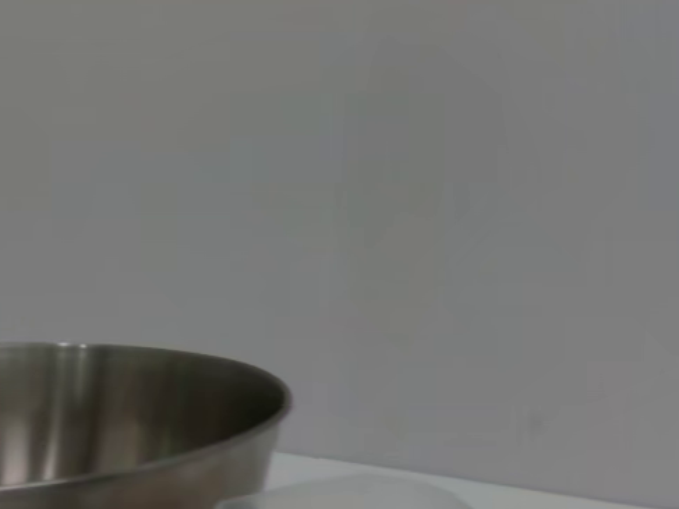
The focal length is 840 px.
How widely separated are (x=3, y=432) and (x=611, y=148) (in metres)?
0.346

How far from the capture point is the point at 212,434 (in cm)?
37.1

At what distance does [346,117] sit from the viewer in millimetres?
507

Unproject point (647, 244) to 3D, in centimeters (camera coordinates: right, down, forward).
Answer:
(16.8, -0.5, 46.6)

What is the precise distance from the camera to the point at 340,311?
529mm

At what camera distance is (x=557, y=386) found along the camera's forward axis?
0.492 meters

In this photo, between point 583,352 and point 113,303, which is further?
point 113,303

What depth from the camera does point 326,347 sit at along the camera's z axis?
536 millimetres

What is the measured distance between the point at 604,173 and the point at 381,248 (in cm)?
13.5

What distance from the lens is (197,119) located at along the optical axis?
1.770 ft

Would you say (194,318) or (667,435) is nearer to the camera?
(667,435)

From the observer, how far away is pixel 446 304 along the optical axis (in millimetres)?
506

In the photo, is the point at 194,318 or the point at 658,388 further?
the point at 194,318

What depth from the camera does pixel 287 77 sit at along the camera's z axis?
1.690 ft

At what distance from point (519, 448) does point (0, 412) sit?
28.9 centimetres

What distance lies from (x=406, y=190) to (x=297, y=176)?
7.0 cm

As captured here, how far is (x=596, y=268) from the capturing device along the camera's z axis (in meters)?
0.476

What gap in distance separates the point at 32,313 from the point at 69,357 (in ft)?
0.701

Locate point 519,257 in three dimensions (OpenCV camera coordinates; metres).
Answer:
(0.103, 0.002, 0.488)

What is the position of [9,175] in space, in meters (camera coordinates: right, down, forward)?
(-0.229, -0.055, 0.587)
